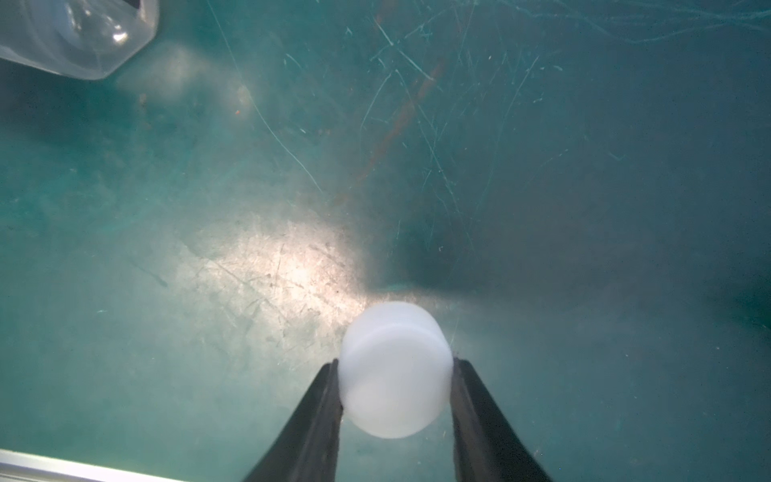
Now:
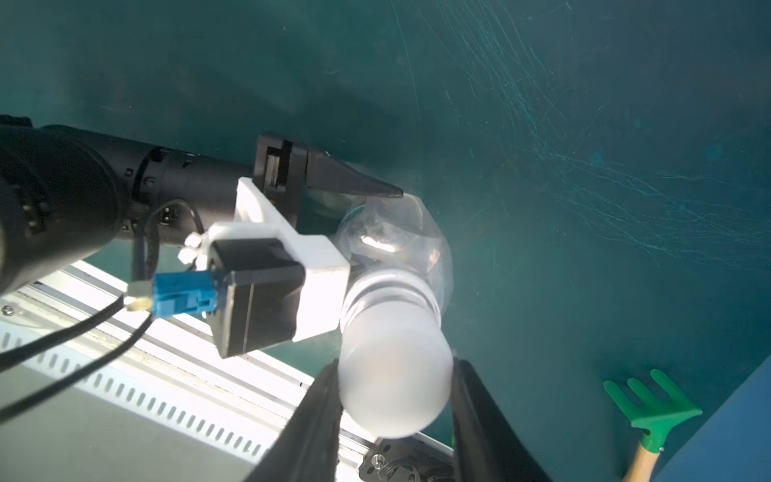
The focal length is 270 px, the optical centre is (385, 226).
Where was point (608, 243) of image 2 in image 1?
[649, 45]
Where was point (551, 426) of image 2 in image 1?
[690, 437]
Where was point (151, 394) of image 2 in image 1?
out of view
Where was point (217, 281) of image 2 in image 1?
moved
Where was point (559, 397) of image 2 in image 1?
[682, 378]
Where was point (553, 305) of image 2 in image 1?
[591, 209]
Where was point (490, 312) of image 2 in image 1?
[475, 267]
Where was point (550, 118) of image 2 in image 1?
out of view
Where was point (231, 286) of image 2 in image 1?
moved
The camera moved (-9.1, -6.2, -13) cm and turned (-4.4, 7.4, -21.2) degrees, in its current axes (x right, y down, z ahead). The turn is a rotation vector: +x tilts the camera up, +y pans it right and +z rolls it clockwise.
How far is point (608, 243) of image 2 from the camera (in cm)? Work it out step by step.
In image 1: (649, 45)
Lens distortion: small, but non-square pixels can throw off triangulation
Depth ~ 28.0 cm
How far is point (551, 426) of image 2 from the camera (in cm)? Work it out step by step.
In image 1: (690, 437)
Lens distortion: small, but non-square pixels can throw off triangulation
Depth ~ 33.0 cm
